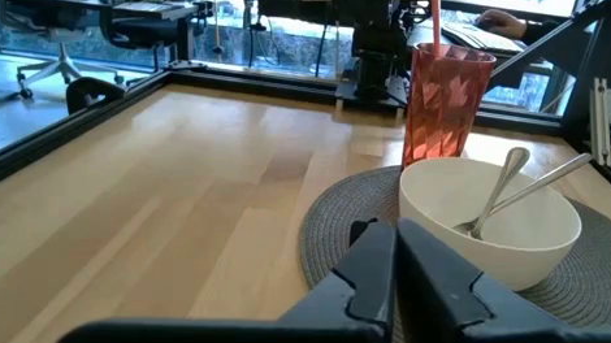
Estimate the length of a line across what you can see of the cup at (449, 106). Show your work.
Actual size ≈ 7.8 cm
Endpoints: (409, 103), (477, 109)
Size in the image = √((477 - 409)² + (109 - 103)²) = 68 px
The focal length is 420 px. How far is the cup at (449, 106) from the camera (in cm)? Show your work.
Distance = focal length × actual size / size in the image = 420 × 7.8 / 68 = 48.2 cm
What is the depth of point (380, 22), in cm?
60.3
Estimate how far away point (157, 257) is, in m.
0.340
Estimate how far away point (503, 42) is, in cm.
104.3
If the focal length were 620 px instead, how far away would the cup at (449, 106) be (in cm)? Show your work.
Distance = focal length × actual size / size in the image = 620 × 7.8 / 68 = 71.1 cm
